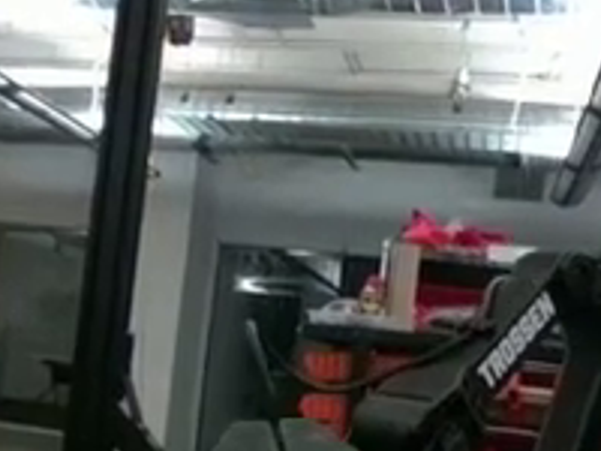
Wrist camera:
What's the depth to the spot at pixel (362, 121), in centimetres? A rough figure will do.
503 centimetres
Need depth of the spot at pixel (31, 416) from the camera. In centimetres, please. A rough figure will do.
514 centimetres
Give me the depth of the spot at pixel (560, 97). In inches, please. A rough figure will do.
192 inches
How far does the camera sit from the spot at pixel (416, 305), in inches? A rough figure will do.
123 inches
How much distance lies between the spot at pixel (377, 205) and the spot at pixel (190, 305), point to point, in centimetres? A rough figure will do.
115 centimetres
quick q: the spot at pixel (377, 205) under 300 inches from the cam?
Yes
